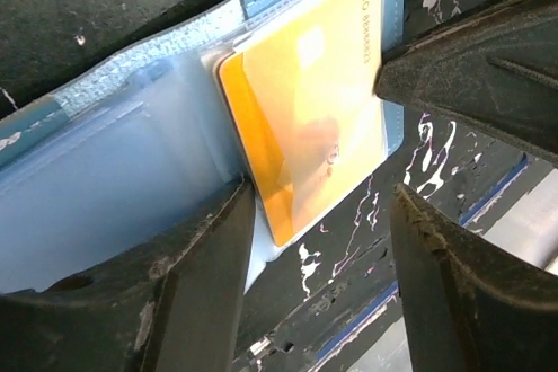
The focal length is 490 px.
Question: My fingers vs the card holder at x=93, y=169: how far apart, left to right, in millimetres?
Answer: Left by 48 mm.

